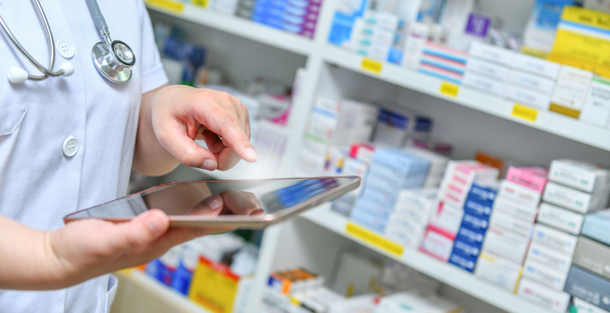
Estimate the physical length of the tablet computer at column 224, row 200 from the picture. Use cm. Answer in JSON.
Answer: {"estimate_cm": 26.0}
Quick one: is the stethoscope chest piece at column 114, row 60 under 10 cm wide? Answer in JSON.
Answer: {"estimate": true}
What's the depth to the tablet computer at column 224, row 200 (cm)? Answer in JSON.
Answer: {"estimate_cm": 65.5}
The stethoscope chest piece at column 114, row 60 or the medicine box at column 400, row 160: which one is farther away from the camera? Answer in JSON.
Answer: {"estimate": "medicine box"}
